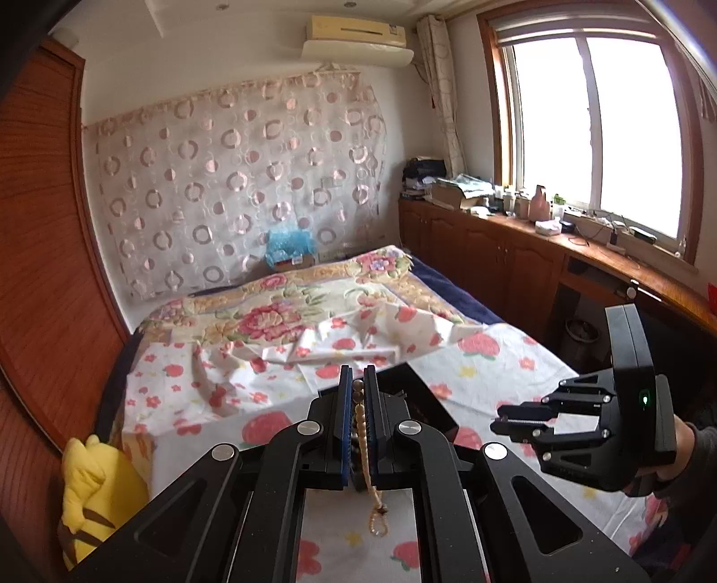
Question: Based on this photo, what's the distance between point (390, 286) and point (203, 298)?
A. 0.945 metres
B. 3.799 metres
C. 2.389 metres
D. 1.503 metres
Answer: A.

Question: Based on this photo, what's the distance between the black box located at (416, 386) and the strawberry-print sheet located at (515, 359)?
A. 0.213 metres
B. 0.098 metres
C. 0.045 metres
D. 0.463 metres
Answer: A.

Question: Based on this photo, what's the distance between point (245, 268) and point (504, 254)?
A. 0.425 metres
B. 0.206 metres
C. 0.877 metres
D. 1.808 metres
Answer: D.

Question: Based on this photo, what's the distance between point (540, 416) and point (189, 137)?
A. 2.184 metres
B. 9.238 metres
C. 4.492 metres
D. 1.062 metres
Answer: A.

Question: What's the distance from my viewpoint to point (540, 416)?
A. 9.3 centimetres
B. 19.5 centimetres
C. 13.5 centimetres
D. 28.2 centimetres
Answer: B.

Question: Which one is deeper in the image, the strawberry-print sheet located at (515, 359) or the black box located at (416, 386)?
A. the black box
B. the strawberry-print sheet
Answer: B.

